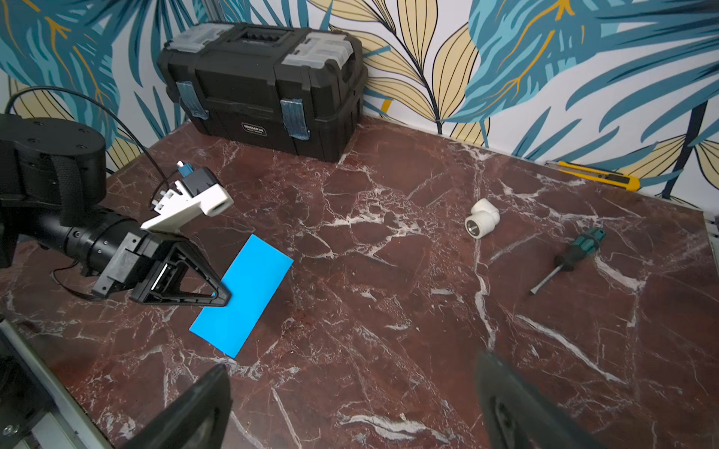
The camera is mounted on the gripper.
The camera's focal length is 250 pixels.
### In the photo, does the paper at (242, 295) appear to the left of the hand?
yep

### Still short of the paper at (242, 295) after the jaws advance 100 mm straight ahead?
yep

